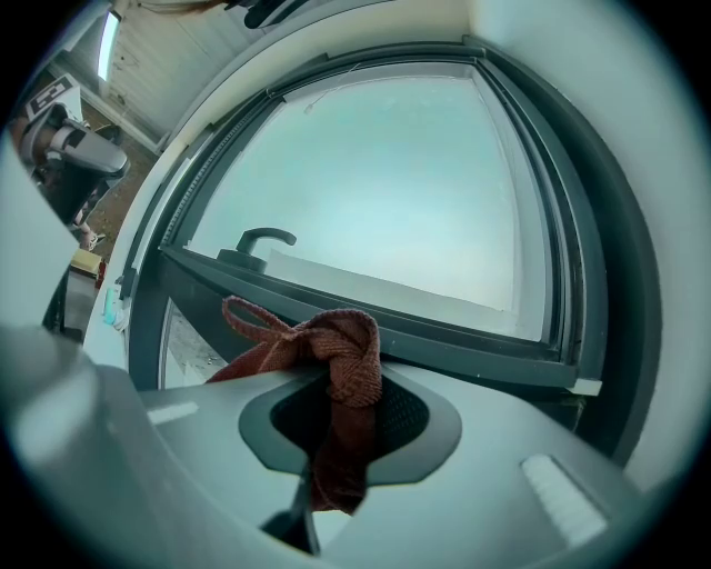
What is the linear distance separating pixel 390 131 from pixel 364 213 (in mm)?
208

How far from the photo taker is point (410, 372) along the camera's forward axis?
8.0cm

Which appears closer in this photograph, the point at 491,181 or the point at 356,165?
the point at 491,181

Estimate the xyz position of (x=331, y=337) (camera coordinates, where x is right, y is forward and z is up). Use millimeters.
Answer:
(-13, 87, -31)

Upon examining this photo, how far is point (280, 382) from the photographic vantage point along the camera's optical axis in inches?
2.70

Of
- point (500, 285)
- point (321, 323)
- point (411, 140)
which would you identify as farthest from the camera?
point (411, 140)

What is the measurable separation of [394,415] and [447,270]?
0.151 m

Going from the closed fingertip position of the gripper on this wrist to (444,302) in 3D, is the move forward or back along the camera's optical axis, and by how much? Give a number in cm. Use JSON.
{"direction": "forward", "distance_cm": 5.5}

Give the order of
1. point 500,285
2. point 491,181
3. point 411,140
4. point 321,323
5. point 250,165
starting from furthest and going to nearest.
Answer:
point 250,165 → point 411,140 → point 491,181 → point 500,285 → point 321,323

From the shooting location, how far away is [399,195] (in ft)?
0.705

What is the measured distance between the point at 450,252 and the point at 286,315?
18.0 centimetres

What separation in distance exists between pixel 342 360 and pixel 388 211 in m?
0.192

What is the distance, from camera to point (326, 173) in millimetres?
271

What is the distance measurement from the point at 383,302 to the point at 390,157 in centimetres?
23.7

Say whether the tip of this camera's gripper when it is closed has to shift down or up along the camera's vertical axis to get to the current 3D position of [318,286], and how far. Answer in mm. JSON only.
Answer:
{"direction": "up", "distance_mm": 44}

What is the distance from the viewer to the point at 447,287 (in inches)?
6.58

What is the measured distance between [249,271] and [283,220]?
12.2 cm

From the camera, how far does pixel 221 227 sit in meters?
0.343

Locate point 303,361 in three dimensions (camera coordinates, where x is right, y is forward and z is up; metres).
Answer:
(-0.031, 0.091, -0.049)

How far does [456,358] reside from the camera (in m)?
0.080

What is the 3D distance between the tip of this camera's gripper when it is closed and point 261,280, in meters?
0.121

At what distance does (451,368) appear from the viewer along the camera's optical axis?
7.9 cm

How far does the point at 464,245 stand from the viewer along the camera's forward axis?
0.172 metres

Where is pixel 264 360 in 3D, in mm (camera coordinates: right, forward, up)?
(-55, 89, -50)

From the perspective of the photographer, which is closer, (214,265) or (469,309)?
(469,309)

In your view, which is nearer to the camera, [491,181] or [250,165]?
[491,181]

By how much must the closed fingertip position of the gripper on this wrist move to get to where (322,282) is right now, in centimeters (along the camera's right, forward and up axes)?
(-3.5, 10.5, 4.8)
